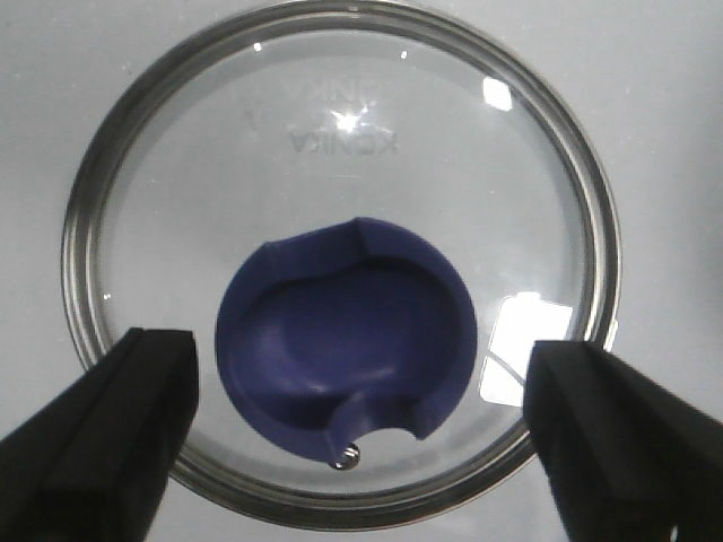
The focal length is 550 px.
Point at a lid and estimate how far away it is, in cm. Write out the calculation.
Location: (302, 117)
Edge pixels: (188, 485), (482, 36)
Size in the image = √((482 − 188)² + (485 − 36)²) = 537 px
Actual size ≈ 17.5 cm
Depth = focal length × actual size ÷ size in the image = 550 × 17.5 ÷ 537 = 17.9 cm
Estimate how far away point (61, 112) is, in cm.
17.5
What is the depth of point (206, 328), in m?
0.189
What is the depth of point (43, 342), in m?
0.189
